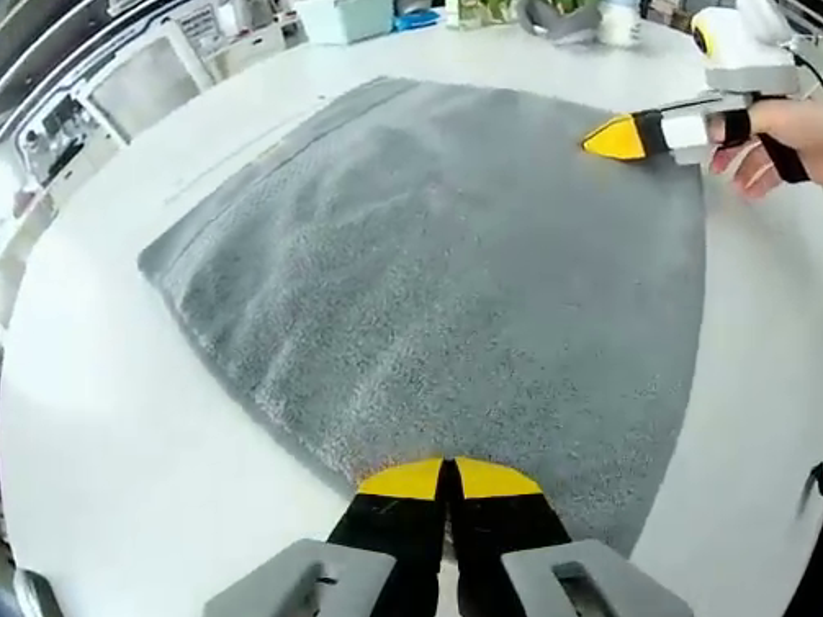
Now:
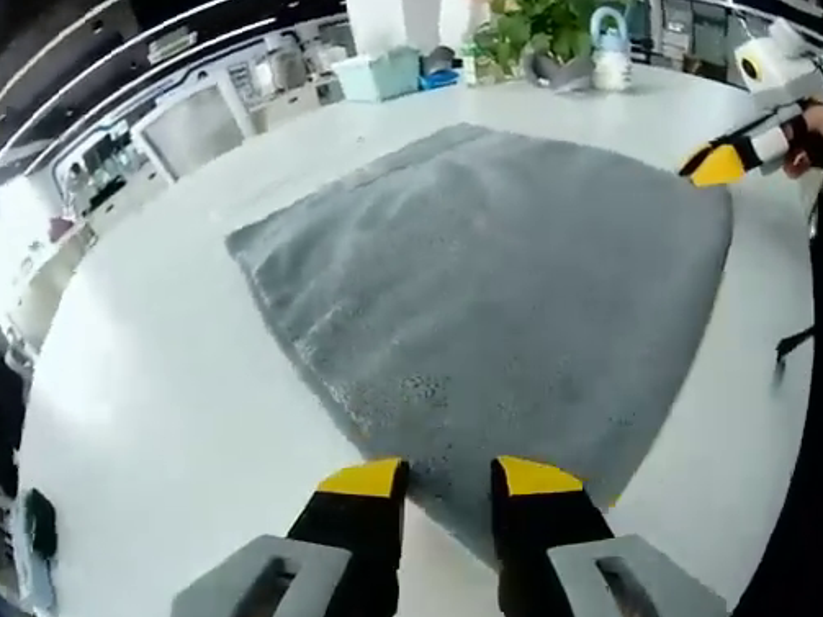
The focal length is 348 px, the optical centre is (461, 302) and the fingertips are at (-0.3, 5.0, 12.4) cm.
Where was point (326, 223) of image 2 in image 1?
[249, 218]
